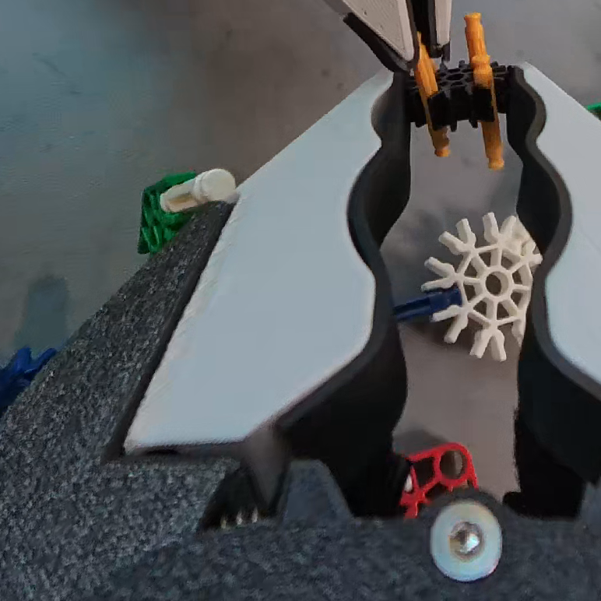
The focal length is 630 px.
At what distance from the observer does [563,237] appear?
3.29 inches

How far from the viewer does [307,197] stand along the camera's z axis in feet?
0.321

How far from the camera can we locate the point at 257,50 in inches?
7.09

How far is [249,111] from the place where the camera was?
0.179 metres

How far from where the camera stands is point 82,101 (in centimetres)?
18.0

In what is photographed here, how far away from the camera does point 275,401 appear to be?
0.074 meters

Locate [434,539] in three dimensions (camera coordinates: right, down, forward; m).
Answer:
(0.012, 0.019, 0.058)

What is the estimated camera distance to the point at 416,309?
0.162m

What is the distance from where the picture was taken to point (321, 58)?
180mm

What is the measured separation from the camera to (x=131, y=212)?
17.7 centimetres
